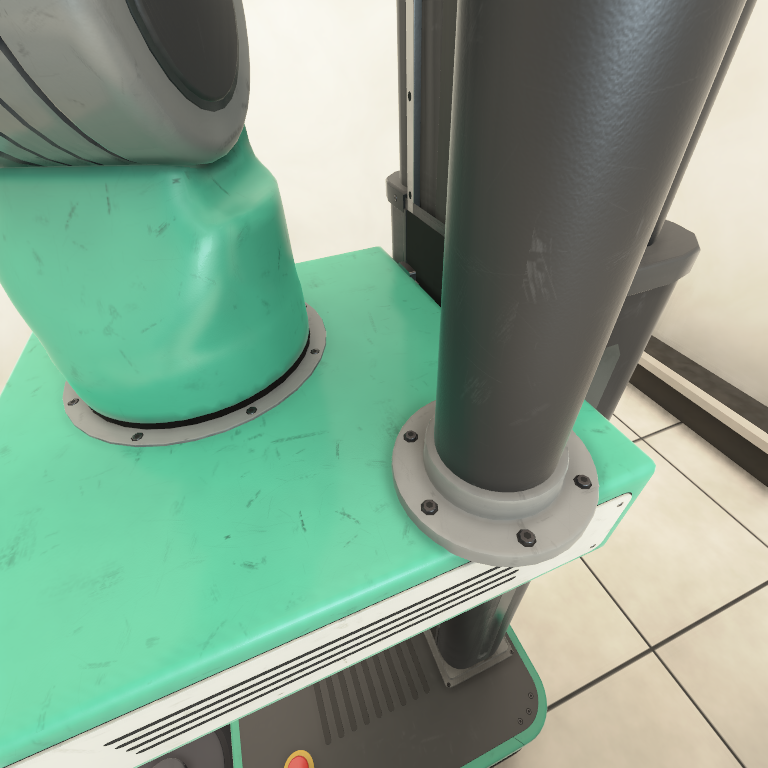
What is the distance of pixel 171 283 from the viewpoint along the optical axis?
169 mm

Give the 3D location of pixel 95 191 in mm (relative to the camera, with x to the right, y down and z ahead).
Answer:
(-120, -80, 164)

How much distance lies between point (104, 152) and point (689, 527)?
1.47m

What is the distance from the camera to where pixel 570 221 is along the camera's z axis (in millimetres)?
82

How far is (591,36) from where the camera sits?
63 mm

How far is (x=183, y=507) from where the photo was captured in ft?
0.57

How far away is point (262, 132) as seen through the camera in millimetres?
1446

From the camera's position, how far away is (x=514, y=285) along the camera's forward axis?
0.10 m

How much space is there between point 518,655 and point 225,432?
2.481 feet

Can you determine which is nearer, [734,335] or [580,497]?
[580,497]

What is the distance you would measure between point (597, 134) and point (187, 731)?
237 millimetres

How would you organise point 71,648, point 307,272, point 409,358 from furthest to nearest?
point 307,272 → point 409,358 → point 71,648

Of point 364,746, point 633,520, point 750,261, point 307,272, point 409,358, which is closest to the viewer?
point 409,358

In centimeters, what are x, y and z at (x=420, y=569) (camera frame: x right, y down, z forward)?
(1.4, 7.1, 15.2)

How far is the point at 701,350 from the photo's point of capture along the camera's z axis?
4.921 ft

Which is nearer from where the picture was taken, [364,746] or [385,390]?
[385,390]

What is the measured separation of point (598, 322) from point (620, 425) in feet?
5.07

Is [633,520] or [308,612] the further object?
[633,520]

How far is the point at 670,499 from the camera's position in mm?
1195

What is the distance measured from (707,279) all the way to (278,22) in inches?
67.07

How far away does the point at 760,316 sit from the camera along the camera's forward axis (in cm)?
129.2

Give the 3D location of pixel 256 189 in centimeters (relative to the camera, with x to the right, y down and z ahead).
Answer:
(-6.3, -9.6, 19.5)

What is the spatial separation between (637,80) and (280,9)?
170.1 cm
